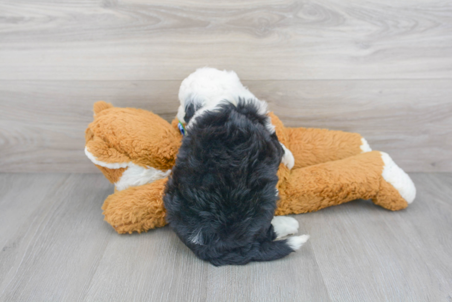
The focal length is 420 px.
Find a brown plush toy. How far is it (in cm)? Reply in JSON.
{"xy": [299, 186], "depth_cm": 74.4}
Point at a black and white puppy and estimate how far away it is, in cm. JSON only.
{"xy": [229, 186], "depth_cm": 60.5}
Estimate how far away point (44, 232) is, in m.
0.72
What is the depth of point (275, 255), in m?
0.64
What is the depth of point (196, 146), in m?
0.62
